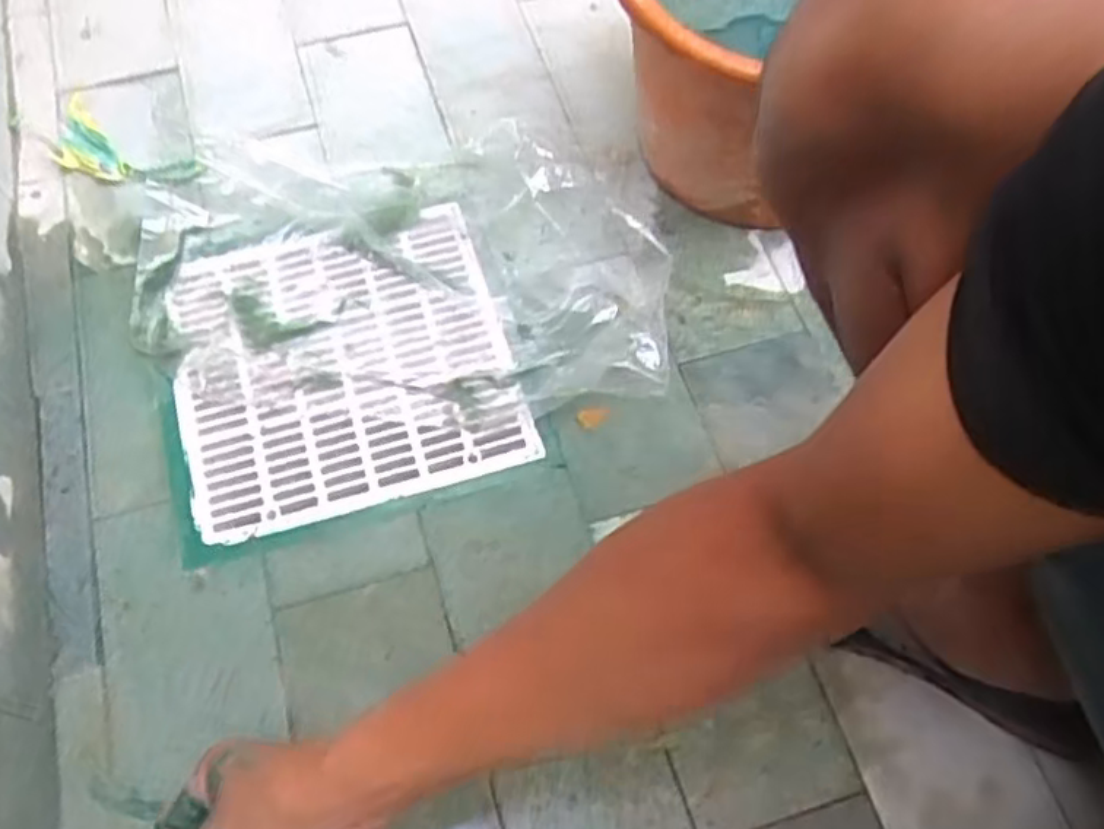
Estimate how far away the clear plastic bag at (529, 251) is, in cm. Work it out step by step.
Edge pixels: (134, 292), (671, 265)
True span: about 39.2 cm
Span in pixels = sqrt((671 - 134)^2 + (292 - 265)^2) = 538 px
Focal length: about 910 px
Distance = focal length * true span / span in pixels = 910 * 39.2 / 538 = 66.3 cm
